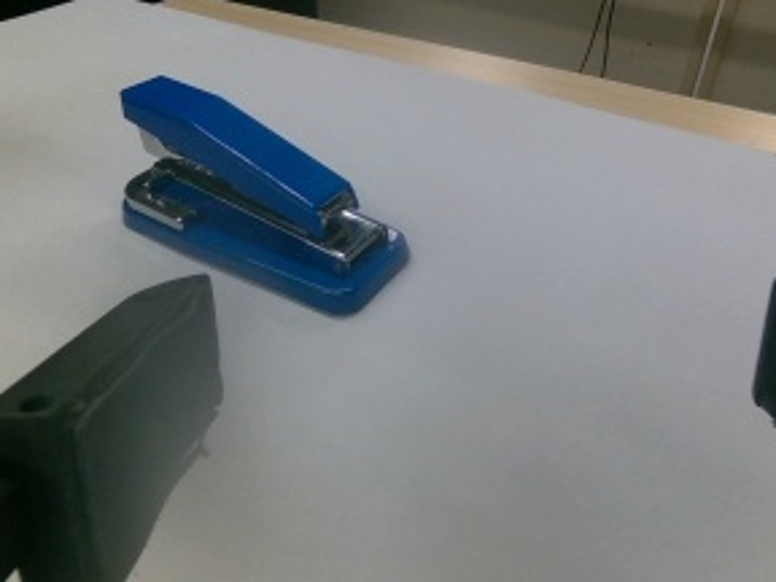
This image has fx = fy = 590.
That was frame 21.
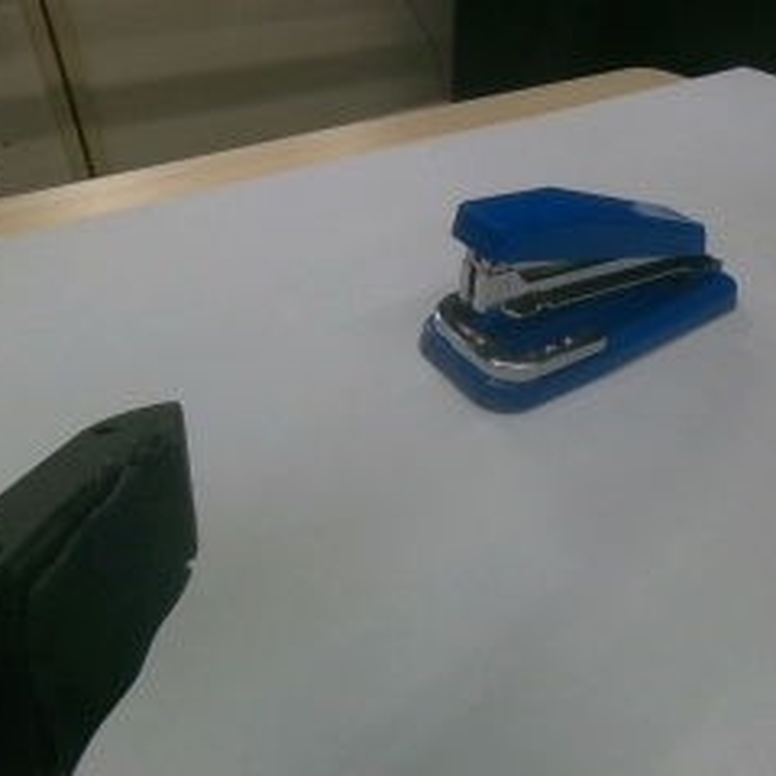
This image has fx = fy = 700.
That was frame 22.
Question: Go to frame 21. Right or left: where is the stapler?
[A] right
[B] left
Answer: [B]

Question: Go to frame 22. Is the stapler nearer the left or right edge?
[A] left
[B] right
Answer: [B]

